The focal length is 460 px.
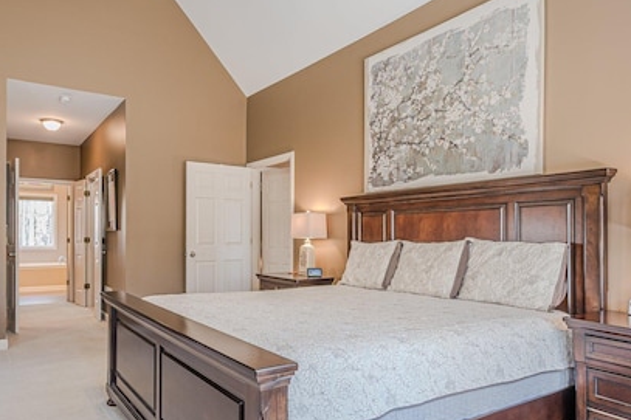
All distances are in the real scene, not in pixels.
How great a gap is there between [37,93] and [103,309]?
2.83 metres

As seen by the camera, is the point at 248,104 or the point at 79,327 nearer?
the point at 79,327

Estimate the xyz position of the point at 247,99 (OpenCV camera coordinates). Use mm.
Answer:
(-985, -1536, 6489)

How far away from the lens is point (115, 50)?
535cm

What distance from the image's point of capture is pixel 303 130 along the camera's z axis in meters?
5.42

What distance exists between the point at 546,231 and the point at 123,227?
4.53 m

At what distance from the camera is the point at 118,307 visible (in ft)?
8.88

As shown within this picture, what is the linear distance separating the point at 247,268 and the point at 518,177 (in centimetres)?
383

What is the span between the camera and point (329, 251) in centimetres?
498

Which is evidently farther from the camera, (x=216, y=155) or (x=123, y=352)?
(x=216, y=155)

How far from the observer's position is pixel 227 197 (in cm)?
601

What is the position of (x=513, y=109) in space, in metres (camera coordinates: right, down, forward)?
(1.35, -0.69, 3.38)

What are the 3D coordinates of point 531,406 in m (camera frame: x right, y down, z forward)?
(1.04, 0.97, 2.31)

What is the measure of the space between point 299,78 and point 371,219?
84.1 inches

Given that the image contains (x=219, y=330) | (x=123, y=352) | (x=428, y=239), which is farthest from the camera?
(x=428, y=239)

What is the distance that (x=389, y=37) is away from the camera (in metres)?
4.37

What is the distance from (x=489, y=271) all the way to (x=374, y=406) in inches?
65.9

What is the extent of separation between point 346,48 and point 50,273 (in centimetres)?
768

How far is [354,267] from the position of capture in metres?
3.97

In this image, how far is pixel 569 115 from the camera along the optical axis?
3128 mm

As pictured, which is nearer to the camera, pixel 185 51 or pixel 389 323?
pixel 389 323

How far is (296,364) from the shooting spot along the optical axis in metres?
1.40

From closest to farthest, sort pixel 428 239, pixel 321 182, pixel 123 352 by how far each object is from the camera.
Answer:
pixel 123 352
pixel 428 239
pixel 321 182
